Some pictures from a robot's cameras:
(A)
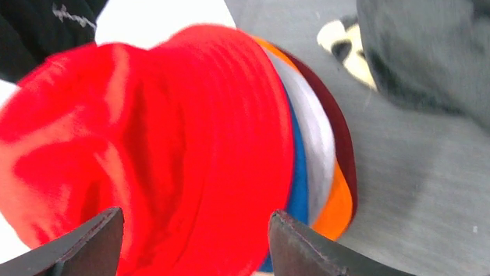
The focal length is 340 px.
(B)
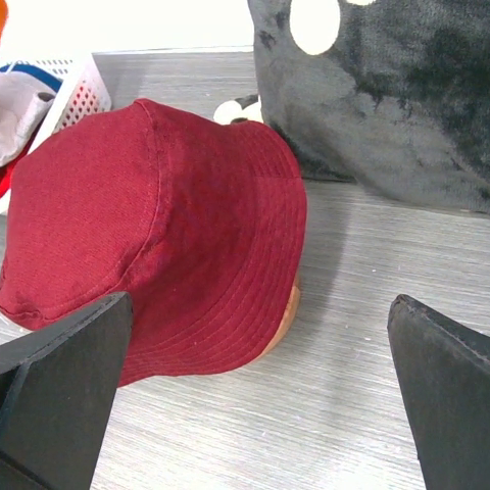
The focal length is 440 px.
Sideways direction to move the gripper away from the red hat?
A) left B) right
B) right

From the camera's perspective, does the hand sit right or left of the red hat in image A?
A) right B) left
A) right

